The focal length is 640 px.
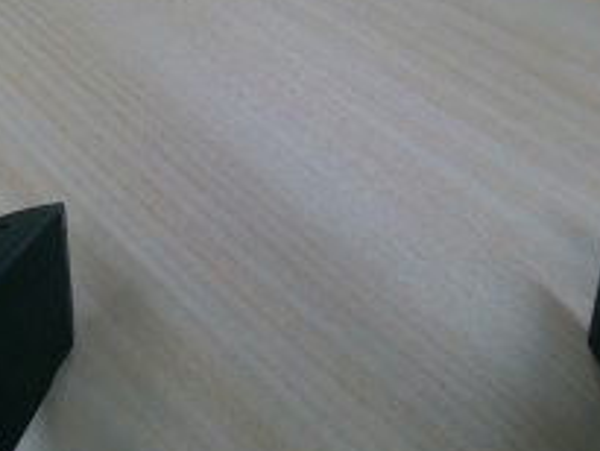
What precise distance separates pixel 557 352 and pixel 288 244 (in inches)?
1.81

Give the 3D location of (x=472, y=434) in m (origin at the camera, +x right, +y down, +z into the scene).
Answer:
(0.025, 0.031, 0.097)

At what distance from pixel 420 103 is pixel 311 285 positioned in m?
0.04

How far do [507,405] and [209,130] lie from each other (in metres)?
0.07

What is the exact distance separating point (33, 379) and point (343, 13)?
9.3cm

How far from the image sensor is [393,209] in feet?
0.37

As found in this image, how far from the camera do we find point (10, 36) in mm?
125

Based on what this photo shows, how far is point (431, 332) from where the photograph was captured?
0.340 ft

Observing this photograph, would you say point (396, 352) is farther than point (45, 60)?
No

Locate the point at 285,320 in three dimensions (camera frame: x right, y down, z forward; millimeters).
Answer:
(-2, 15, 103)

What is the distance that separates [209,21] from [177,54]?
0.01 metres

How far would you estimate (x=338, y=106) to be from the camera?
0.398 ft

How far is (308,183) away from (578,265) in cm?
4.8

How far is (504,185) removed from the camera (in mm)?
116

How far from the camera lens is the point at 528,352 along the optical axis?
0.10m

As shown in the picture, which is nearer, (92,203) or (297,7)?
(92,203)

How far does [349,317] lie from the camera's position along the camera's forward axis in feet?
0.34

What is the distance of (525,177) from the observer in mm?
117

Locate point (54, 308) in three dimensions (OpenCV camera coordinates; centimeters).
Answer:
(-3.2, 1.1, 8.1)

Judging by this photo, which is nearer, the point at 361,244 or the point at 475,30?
the point at 361,244

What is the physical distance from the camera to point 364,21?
131mm
